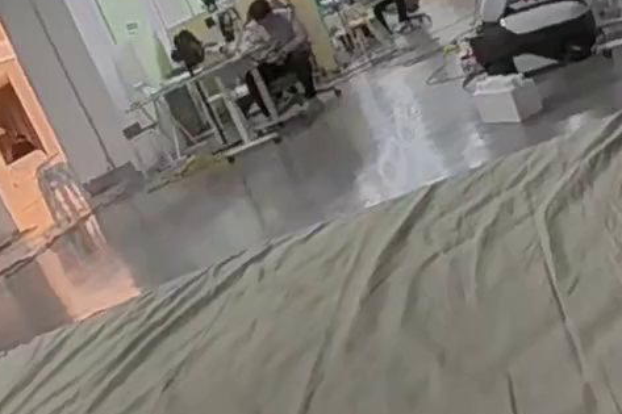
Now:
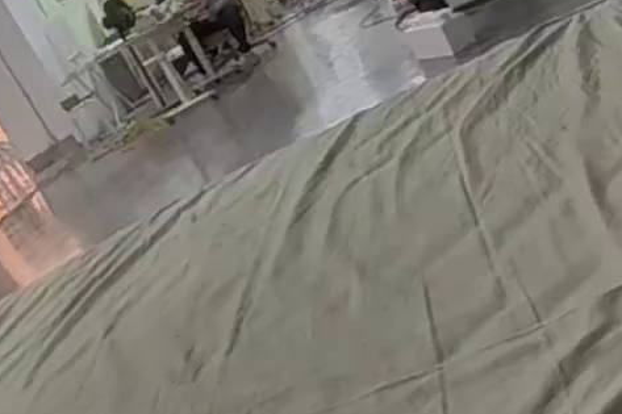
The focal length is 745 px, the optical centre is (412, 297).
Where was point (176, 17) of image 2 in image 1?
[245, 57]
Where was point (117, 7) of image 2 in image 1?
[187, 41]
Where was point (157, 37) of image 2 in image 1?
[224, 75]
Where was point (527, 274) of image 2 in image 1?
[619, 382]
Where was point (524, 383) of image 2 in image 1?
out of view
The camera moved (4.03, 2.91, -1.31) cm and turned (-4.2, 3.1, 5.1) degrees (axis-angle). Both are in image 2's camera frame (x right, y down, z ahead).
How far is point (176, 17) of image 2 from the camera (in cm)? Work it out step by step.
Same point in image 1: (245, 57)
Lens distortion: too large to triangulate
Depth ≈ 581.1 cm
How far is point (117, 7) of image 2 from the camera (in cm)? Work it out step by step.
Same point in image 1: (187, 41)
Lens distortion: too large to triangulate
Depth ≈ 615.8 cm
